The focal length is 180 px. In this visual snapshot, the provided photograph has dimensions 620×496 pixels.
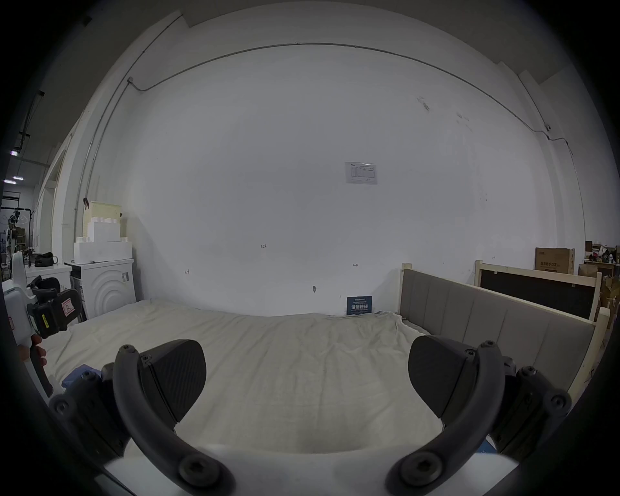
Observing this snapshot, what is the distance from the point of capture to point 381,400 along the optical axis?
0.396 meters

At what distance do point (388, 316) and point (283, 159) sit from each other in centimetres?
125.5

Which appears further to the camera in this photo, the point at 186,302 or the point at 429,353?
the point at 186,302

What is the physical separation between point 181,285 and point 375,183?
1652 millimetres

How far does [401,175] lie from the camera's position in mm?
1177

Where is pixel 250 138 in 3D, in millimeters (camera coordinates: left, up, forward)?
(454, 831, 1178)

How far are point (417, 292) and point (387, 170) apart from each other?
860 mm

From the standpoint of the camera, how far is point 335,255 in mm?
1193

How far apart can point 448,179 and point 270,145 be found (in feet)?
4.726

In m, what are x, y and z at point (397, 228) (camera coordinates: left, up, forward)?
(-0.605, 0.138, 1.185)

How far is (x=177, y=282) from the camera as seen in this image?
1.204 metres

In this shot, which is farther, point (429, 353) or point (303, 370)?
point (303, 370)

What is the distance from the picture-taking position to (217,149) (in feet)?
3.873

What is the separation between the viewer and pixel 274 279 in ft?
3.924

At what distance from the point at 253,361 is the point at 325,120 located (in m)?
1.559

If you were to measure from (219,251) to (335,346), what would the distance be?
0.970 m

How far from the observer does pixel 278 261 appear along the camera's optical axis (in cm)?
119.5

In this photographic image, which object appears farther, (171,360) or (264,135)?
(264,135)

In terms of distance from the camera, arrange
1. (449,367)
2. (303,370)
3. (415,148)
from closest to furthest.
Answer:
(449,367) < (303,370) < (415,148)

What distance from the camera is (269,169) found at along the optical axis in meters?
1.184

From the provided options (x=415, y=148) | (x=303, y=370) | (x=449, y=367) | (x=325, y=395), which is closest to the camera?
(x=449, y=367)

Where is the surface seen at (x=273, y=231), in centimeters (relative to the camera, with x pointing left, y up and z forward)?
(24.6, 11.4, 119.3)

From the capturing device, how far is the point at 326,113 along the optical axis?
1172 millimetres
